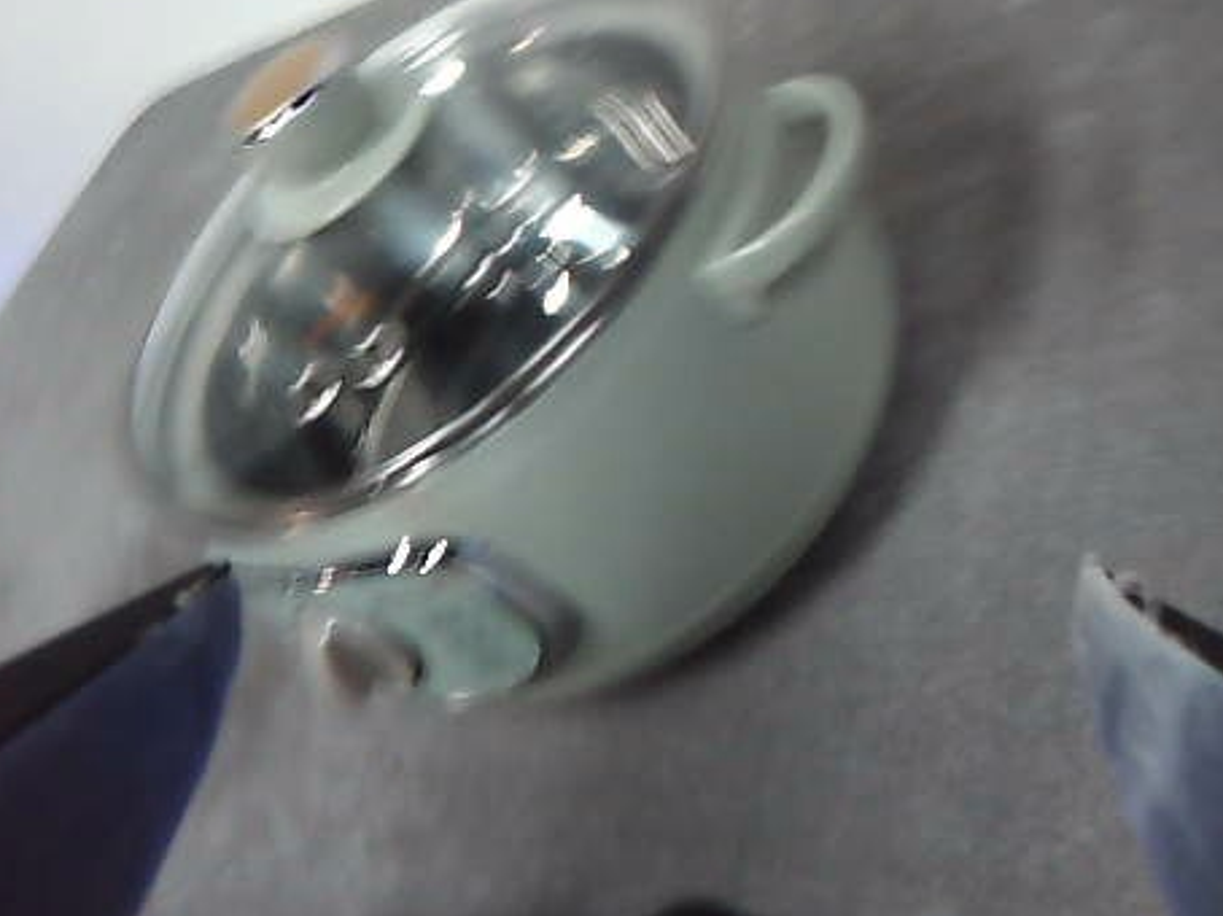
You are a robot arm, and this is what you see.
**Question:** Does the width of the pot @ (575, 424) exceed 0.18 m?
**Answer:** Yes.

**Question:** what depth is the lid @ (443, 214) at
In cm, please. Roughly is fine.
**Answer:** Approximately 49 cm.

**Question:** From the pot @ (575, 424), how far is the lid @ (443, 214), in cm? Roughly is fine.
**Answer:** Approximately 20 cm.

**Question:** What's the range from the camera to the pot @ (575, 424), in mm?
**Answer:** Approximately 310 mm.

